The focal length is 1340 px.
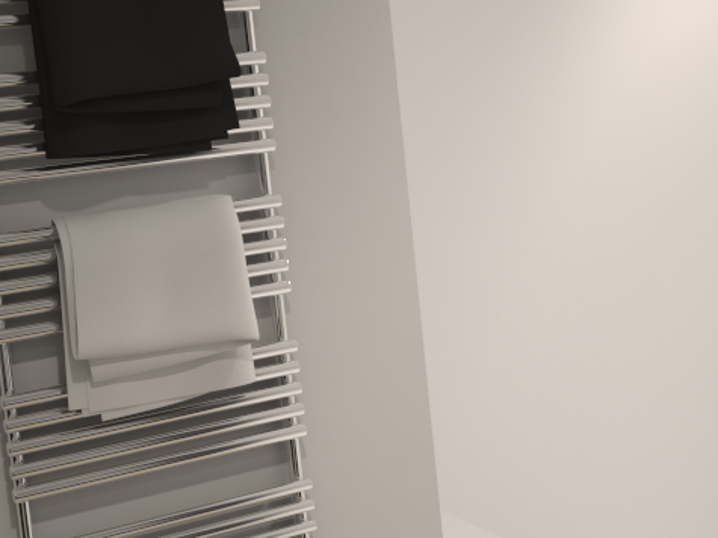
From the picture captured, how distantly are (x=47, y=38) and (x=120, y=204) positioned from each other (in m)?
0.30

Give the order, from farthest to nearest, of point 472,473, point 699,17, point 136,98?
point 472,473 → point 699,17 → point 136,98

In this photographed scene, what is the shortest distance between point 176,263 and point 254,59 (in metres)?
0.35

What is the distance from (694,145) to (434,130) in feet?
4.32

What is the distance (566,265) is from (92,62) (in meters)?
2.48

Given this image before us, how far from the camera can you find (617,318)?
3937 mm

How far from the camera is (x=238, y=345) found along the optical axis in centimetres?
205

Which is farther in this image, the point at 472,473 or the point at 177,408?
the point at 472,473

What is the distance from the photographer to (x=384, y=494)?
230 cm

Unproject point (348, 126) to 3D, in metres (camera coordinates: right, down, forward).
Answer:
(-0.02, -0.24, 2.22)

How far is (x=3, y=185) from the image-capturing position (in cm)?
193

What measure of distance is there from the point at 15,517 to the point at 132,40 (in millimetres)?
727

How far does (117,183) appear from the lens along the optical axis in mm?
2043

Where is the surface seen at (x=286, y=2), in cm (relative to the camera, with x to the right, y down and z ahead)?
(-12, -43, 215)

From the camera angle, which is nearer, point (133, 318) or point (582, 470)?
point (133, 318)

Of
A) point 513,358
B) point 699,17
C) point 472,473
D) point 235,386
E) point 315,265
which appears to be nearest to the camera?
point 235,386

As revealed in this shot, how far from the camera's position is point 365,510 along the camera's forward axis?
2.29 m

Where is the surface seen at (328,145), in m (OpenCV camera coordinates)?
(-0.05, -0.20, 2.21)

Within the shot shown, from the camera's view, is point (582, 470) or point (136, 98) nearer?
point (136, 98)

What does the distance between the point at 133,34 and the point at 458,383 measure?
3055 mm

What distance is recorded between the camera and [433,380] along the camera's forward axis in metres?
4.96

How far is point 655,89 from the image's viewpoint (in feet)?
11.9

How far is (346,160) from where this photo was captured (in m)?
2.22
